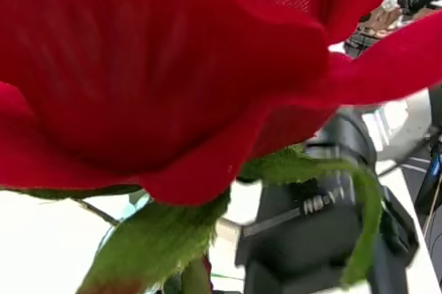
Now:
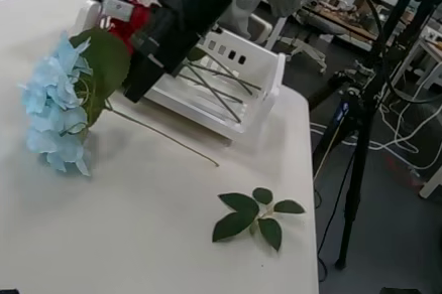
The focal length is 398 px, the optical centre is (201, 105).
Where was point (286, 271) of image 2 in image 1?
out of view
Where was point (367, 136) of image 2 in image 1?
out of view
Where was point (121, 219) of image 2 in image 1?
out of view
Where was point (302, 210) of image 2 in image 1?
out of view
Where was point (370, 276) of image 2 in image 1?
out of view
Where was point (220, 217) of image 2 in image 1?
out of view
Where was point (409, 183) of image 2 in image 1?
out of view
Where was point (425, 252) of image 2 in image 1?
out of view
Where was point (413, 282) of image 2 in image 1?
out of view
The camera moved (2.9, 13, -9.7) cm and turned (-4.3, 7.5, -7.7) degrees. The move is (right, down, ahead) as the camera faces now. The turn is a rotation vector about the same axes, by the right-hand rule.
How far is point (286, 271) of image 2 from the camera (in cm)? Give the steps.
In image 1: out of view, so can't triangulate
Depth by eye ≈ 49.4 cm
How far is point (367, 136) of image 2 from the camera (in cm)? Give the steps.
In image 1: out of view, so can't triangulate
Depth by eye ≈ 134.0 cm
